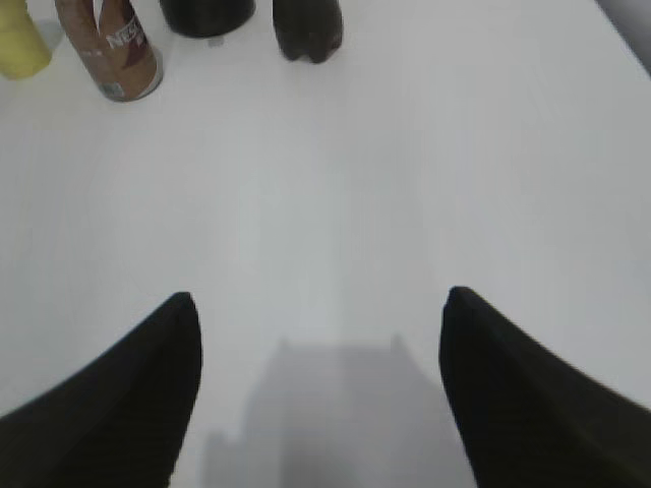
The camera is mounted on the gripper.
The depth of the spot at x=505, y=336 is 9.4 cm.
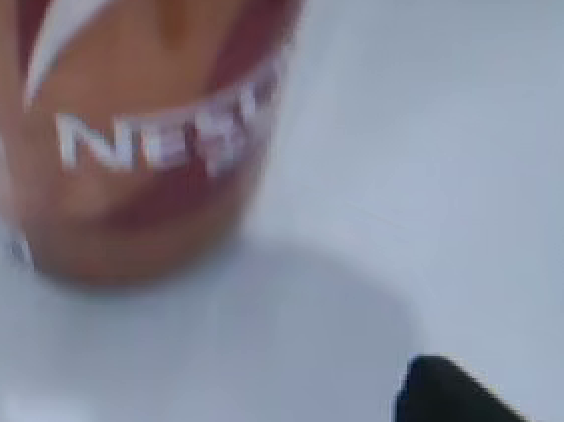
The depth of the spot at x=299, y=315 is 23.9 cm.
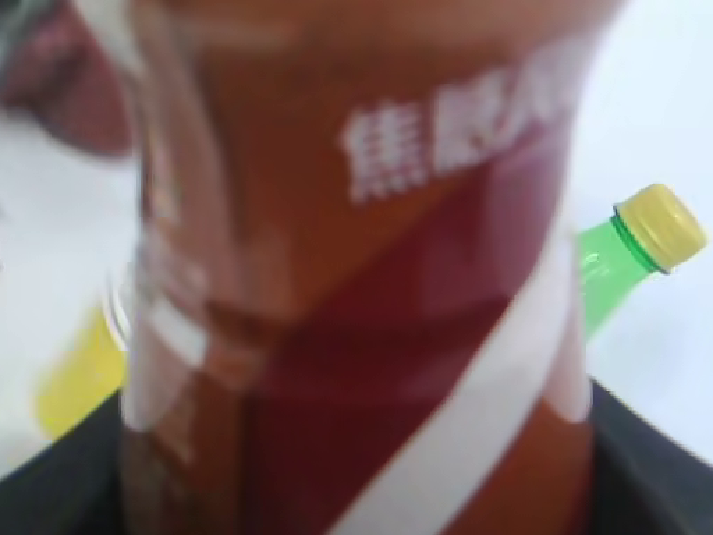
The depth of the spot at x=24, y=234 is 38.6 cm.
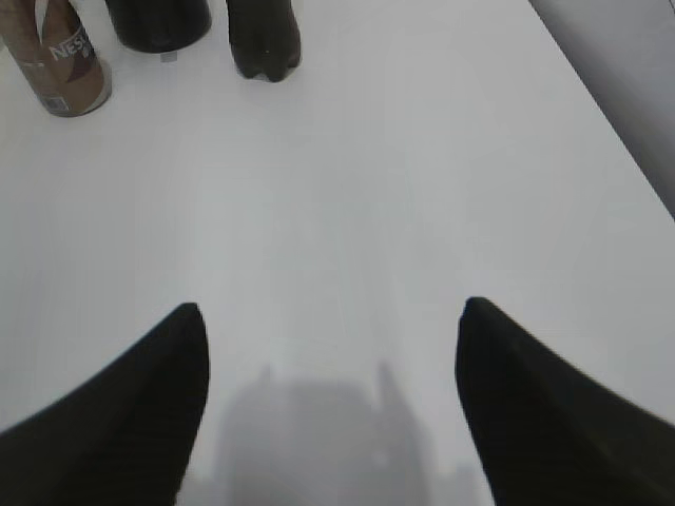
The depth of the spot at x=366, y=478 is 25.5 cm.
